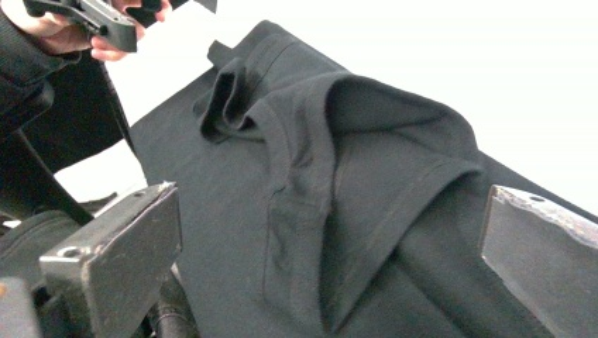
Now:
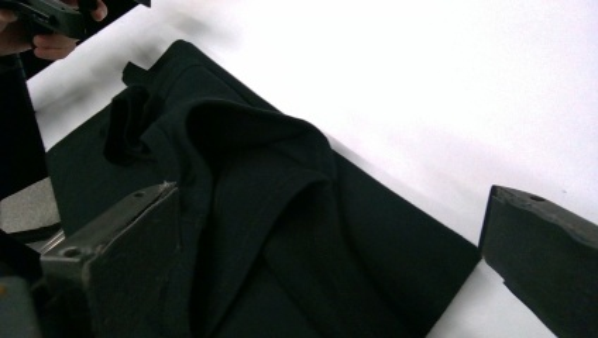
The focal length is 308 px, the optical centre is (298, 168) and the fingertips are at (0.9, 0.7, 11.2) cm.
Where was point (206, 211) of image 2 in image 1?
[329, 196]
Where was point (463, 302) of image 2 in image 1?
out of view
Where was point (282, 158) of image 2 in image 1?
[413, 144]
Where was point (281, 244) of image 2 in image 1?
[421, 237]
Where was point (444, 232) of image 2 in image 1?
out of view
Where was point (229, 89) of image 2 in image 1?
[336, 68]
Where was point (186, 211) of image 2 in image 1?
[306, 194]
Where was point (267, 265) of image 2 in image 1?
[400, 258]
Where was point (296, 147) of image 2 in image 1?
[429, 133]
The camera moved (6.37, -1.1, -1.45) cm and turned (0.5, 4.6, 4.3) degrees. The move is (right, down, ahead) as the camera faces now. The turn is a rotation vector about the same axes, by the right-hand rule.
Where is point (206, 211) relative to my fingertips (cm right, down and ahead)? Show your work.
Same point in image 1: (329, 196)
Lens distortion: small
Without the rotation = (329, 196) rotated by (-0.5, -4.6, -4.3) degrees = (306, 197)
Parallax in x = 306 - 206 = 100 px
Pixels from centre = 306 - 298 = 8 px
Depth = (focal length * move right - pixels from centre * move ahead) / parallax = (308 * 6.37 - 8 * (-1.45)) / 100 = (1961.96 - (-11.6)) / 100 = 1973.56 / 100 = 19.7 cm
Right of the camera = (x - centre x) * depth / focal length = (206 - 298) * 19.7 / 308 = -5.9 cm
Down from the camera = (y - centre y) * depth / focal length = (211 - 168) * 19.7 / 308 = 2.8 cm
Offset = (right, down, depth) - fingertips = (-5.9, 2.8, 19.7) - (0.9, 0.7, 11.2) = (-6.8, 2.1, 8.5) cm
Between the fingers? no
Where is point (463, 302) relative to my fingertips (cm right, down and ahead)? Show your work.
Same point in image 1: out of view, so can't triangulate
Depth ~ 14.6 cm
Right of the camera = (x - centre x) * depth / focal length = (463 - 298) * 14.6 / 308 = 7.8 cm
Down from the camera = (y - centre y) * depth / focal length = (302 - 168) * 14.6 / 308 = 6.4 cm
Offset = (right, down, depth) - fingertips = (7.8, 6.4, 14.6) - (0.9, 0.7, 11.2) = (6.9, 5.7, 3.4) cm
Between the fingers? no
